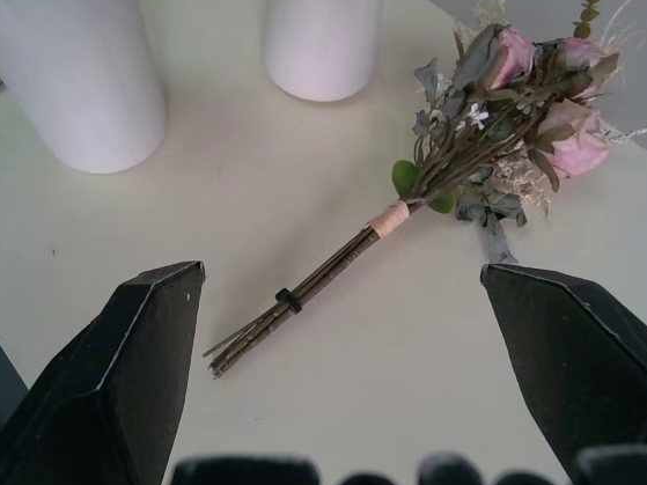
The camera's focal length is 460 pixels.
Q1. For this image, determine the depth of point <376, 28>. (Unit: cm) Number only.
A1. 28.7

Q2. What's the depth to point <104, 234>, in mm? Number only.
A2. 254

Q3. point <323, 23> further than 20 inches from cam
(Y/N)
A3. N

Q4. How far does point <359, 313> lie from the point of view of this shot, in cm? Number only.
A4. 25.6

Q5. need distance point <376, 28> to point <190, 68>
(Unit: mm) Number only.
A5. 133

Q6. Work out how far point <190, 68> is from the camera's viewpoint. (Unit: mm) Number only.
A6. 319

